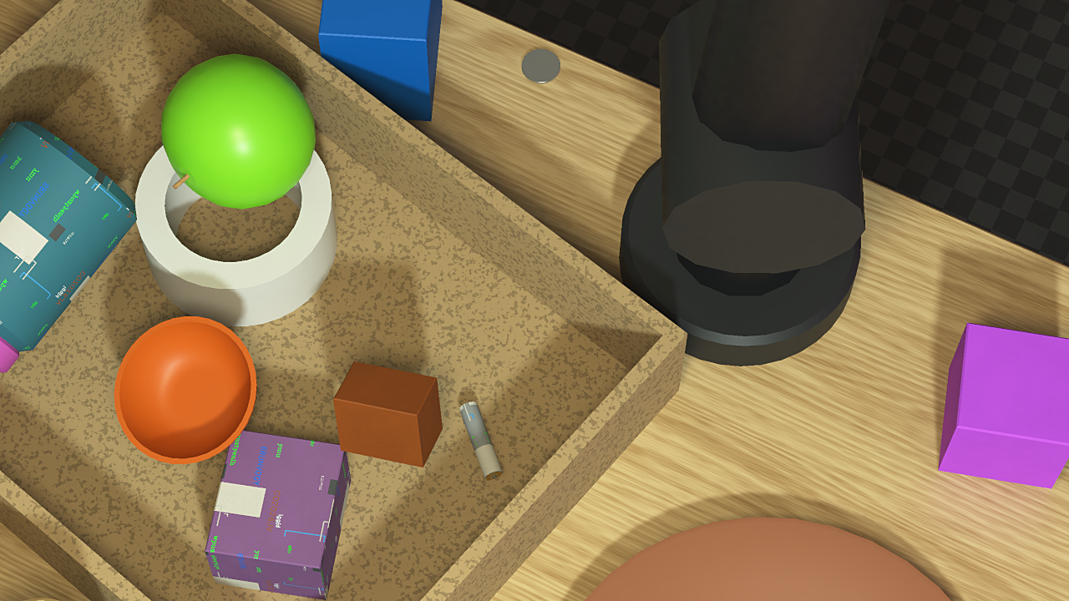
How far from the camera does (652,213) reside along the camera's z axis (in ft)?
4.445

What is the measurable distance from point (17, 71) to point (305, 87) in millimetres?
161

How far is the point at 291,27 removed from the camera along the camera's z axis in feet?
4.749

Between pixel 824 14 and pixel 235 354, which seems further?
pixel 235 354

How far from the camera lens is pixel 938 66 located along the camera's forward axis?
2.476m

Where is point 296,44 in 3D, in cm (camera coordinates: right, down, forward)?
(-13.3, -14.4, 135.4)

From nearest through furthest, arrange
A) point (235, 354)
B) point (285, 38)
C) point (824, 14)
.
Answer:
point (824, 14), point (235, 354), point (285, 38)

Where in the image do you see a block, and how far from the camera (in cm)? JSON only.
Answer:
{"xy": [388, 414], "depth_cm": 123.6}

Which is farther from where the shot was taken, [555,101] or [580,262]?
[555,101]

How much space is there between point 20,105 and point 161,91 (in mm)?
86

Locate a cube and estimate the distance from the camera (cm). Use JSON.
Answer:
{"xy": [1007, 406], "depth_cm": 127.5}

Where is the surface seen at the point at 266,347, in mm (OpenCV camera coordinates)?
(-150, 26, 1352)

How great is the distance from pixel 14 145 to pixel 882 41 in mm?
1368

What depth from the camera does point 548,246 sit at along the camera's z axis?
130.0cm

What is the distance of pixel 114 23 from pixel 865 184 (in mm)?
448

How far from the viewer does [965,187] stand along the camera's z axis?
2.414 metres

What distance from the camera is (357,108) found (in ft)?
4.404

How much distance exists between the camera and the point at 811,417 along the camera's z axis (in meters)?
1.339

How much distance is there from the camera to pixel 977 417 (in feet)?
4.174
